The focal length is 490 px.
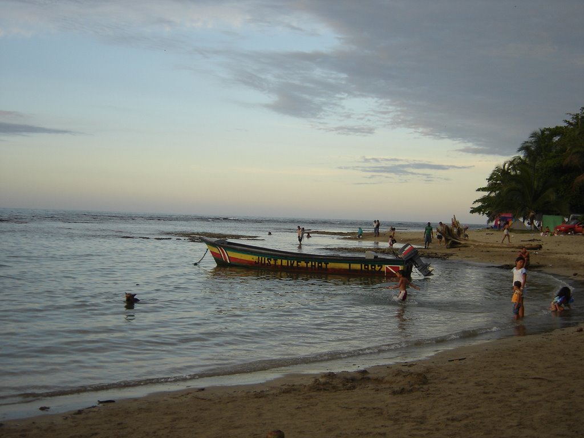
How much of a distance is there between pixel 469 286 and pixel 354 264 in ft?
15.7

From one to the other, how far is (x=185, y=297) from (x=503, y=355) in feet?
31.6

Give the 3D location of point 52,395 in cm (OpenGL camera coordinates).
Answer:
(-305, -225, -625)

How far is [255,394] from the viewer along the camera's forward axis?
607 centimetres

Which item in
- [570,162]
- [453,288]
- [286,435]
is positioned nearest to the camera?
[286,435]

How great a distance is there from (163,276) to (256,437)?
16025 mm

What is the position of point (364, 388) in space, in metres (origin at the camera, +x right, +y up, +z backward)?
(0.91, -2.12, -6.14)

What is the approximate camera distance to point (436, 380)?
6.30m

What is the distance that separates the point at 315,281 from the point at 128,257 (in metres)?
12.5

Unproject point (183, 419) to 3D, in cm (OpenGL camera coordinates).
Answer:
(-114, -212, -520)

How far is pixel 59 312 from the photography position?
466 inches

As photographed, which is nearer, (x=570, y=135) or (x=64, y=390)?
(x=64, y=390)

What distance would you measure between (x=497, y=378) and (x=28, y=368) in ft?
22.0

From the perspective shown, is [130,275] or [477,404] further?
[130,275]

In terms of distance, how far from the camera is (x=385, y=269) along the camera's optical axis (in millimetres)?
20562

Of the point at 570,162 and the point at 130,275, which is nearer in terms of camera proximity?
the point at 130,275

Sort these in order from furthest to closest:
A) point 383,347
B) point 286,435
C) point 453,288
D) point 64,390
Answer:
point 453,288, point 383,347, point 64,390, point 286,435

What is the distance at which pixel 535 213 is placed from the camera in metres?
46.1

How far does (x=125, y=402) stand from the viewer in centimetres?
592

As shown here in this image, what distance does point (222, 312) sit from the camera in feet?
41.1

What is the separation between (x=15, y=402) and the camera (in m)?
5.97

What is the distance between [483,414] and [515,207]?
45633 mm

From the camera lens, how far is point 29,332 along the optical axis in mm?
9641
